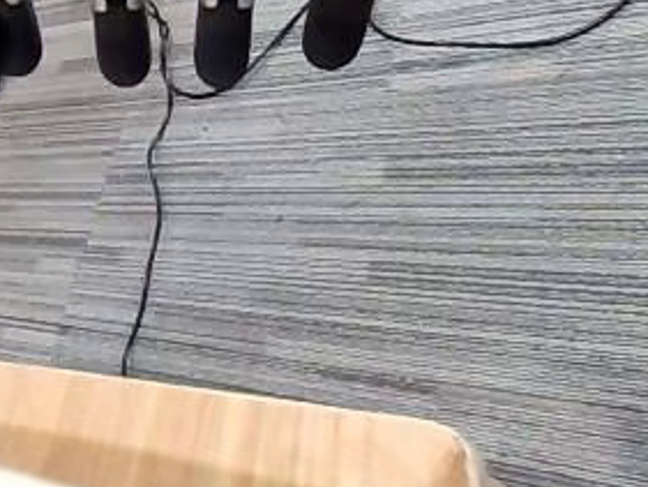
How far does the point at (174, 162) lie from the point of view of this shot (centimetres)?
around 85.0 cm

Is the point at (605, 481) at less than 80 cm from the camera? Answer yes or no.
yes

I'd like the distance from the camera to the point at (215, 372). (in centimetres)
around 72.8 cm

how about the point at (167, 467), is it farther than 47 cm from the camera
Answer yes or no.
no

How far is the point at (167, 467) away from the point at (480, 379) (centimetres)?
around 43.4 cm

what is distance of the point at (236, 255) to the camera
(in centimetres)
around 77.2 cm

